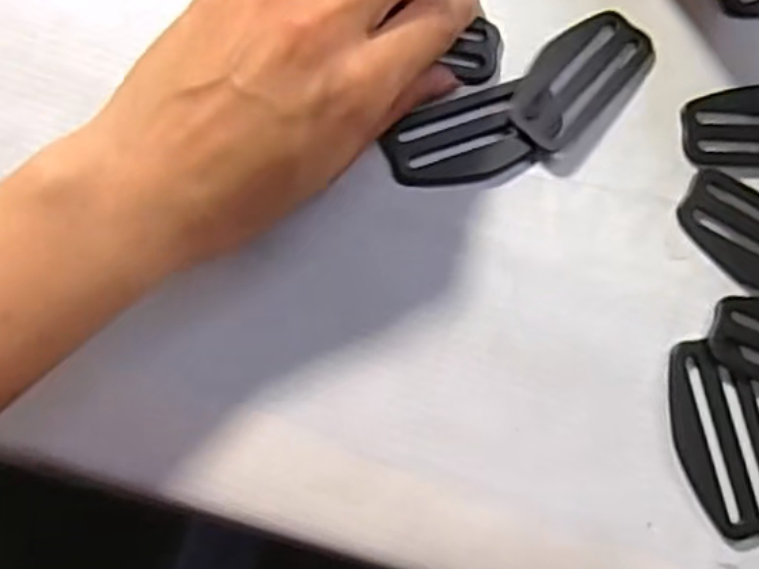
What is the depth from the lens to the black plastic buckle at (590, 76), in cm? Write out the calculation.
Edge pixels: (631, 23), (522, 137)
Actual size parallel to the image plane ≈ 5.5 cm
Apparent size = √((631 − 522)² + (137 − 23)²) = 158 px
Focal length ≈ 890 px
Distance from the camera = focal length × actual size ÷ apparent size = 890 × 5.5 ÷ 158 = 31.0 cm
